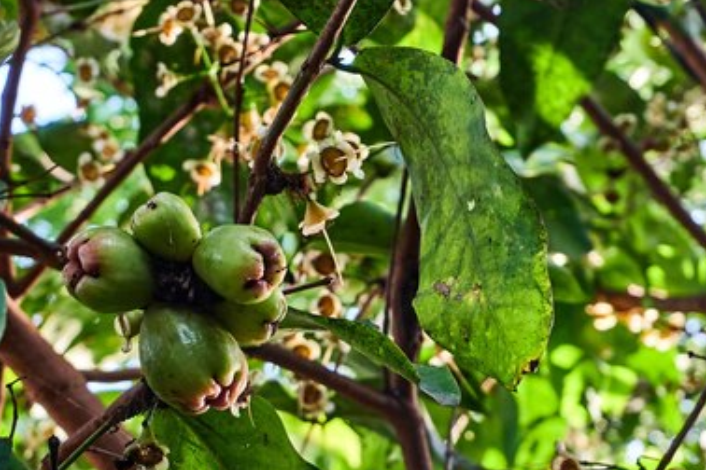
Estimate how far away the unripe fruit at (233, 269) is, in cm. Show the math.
Edges: (192, 264), (286, 264)
Real span ≈ 5.4 cm
Apparent span = 286 − 192 = 94 px
Focal length ≈ 1390 px
Depth = focal length × real span ÷ apparent span = 1390 × 5.4 ÷ 94 = 79.9 cm
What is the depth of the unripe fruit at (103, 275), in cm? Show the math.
Edges: (62, 272), (153, 272)
Real span ≈ 5.4 cm
Apparent span = 153 − 62 = 91 px
Depth = focal length × real span ÷ apparent span = 1390 × 5.4 ÷ 91 = 82.5 cm
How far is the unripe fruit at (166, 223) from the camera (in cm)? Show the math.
Edges: (136, 209), (199, 242)
Real span ≈ 4.3 cm
Apparent span = √((199 − 136)² + (242 − 209)²) = 71 px
Depth = focal length × real span ÷ apparent span = 1390 × 4.3 ÷ 71 = 84.2 cm
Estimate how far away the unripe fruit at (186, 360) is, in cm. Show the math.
Edges: (139, 361), (247, 362)
Real span ≈ 6.3 cm
Apparent span = √((247 − 139)² + (362 − 361)²) = 108 px
Depth = focal length × real span ÷ apparent span = 1390 × 6.3 ÷ 108 = 81.1 cm
